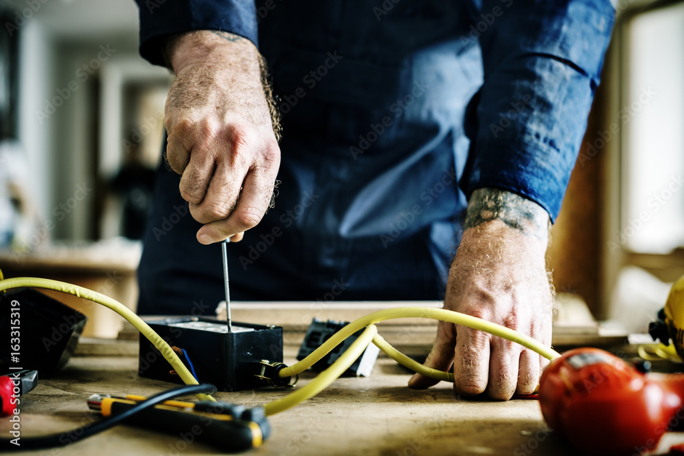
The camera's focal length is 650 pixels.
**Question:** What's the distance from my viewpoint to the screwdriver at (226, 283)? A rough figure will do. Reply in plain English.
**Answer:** Approximately 19 in.

